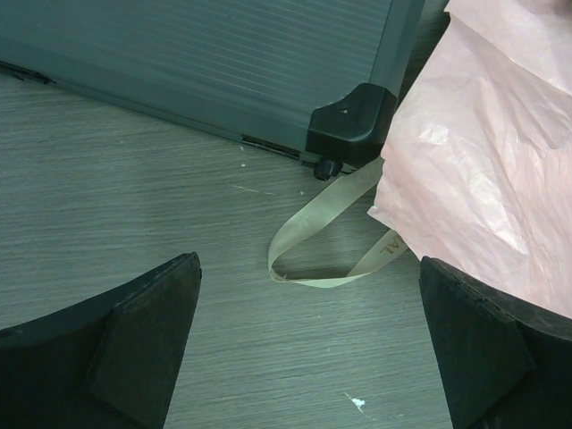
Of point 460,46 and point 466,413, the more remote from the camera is point 460,46.
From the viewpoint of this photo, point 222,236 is 33.7 centimetres away.
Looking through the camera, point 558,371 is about 6.2 centimetres away.
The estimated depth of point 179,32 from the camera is 24.1 centimetres.
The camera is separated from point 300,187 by 33.7 centimetres.
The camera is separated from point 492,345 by 8.6 centimetres.
